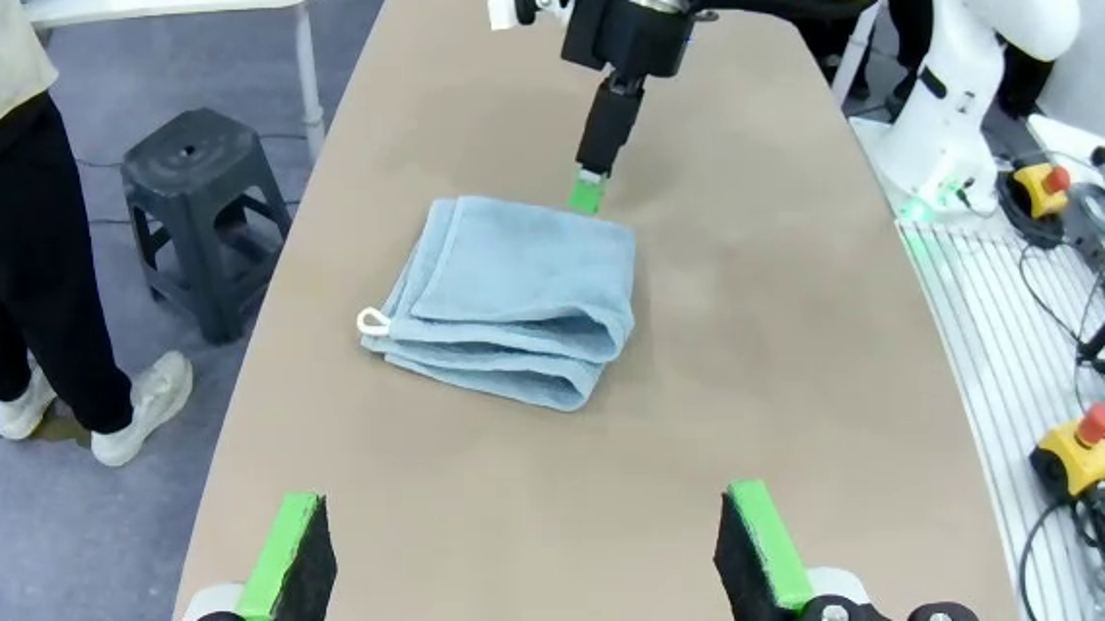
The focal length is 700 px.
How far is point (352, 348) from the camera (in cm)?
52.4
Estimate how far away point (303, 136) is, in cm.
208.9
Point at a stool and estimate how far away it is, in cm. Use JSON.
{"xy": [191, 173], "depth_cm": 130.0}
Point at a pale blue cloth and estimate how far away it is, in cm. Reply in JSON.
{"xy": [507, 303], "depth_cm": 55.6}
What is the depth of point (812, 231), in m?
0.65
